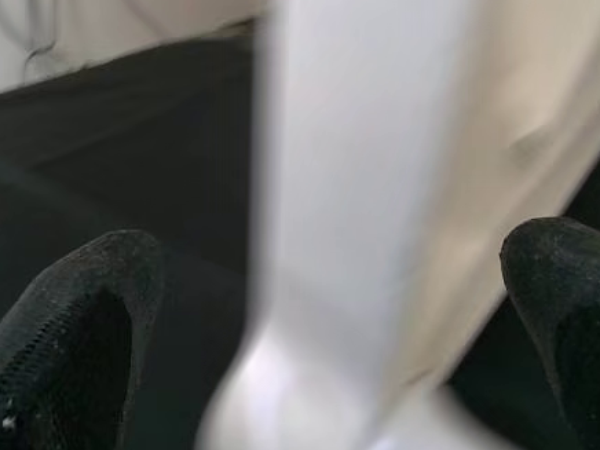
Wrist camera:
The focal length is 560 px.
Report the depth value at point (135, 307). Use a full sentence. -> From the viewpoint of this photo, point (135, 307) is 3.3 inches away.
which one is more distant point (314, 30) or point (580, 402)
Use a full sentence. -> Depth comparison of point (314, 30) and point (580, 402): the farther is point (314, 30).
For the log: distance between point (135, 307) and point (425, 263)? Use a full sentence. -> Point (135, 307) and point (425, 263) are 3.3 inches apart.
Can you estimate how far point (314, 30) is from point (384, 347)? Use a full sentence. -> A straight line from point (384, 347) to point (314, 30) would be 3.3 inches long.
